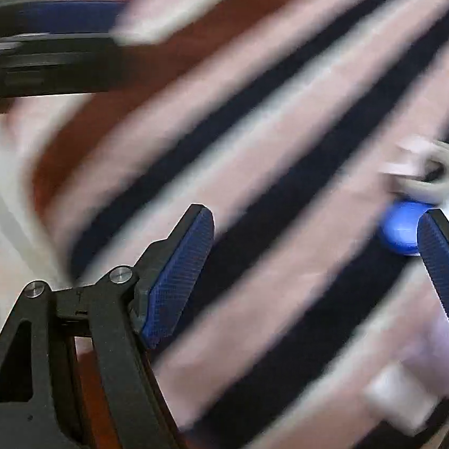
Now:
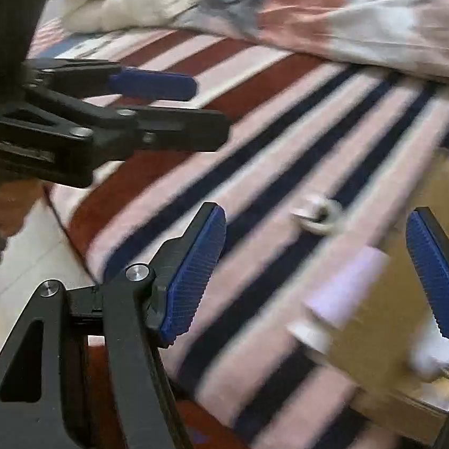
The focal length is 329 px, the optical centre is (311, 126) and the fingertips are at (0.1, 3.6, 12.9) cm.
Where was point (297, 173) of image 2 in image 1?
[384, 99]
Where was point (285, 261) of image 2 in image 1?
[368, 260]
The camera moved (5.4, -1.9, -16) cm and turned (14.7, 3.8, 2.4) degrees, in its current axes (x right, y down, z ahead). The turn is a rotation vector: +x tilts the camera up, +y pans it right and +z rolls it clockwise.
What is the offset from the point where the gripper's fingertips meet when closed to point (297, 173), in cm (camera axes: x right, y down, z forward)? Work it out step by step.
Match in image 1: (384, 99)
Lens distortion: small
With the camera's turn undone = (384, 99) rotated by (-14.7, -3.8, -2.4) degrees = (363, 181)
Disparity in x = 363 - 297 = 66 px
Pixels from centre = 363 - 311 = 52 px
Depth = (focal length * move right - pixels from centre * move ahead) / disparity = (329 * 5.4 - 52 * (-16)) / 66 = (1776.6 - (-832)) / 66 = 2608.6 / 66 = 39.5 cm
Right of the camera = (x - centre x) * depth / focal length = (297 - 311) * 39.5 / 329 = -1.7 cm
Down from the camera = (y - centre y) * depth / focal length = (173 - 126) * 39.5 / 329 = 5.6 cm
From the fingertips = (right, down, depth) - fingertips = (-1.7, 5.6, 39.5) - (0.1, 3.6, 12.9) = (-1.8, 2.0, 26.6) cm
Would closing now pinch that exact spot? no
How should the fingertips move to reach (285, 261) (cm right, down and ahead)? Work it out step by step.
Match in image 1: (368, 260)
Lens distortion: large, but it mostly cancels out here
With the camera's turn undone = (368, 260) rotated by (-14.7, -3.8, -2.4) degrees = (361, 368)
Disparity in y = 368 - 261 = 107 px
Pixels from centre = 368 - 126 = 242 px
Depth = (focal length * move down - pixels from centre * move ahead) / disparity = (329 * (-1.9) - 242 * (-16)) / 107 = (-625.1 - (-3872)) / 107 = 3246.9 / 107 = 30.3 cm
Right of the camera ≈ -2.6 cm
Down from the camera ≈ 13.4 cm
From the fingertips = (right, down, depth) - fingertips = (-2.6, 13.4, 30.3) - (0.1, 3.6, 12.9) = (-2.7, 9.8, 17.4) cm
Would closing now pinch that exact spot? no
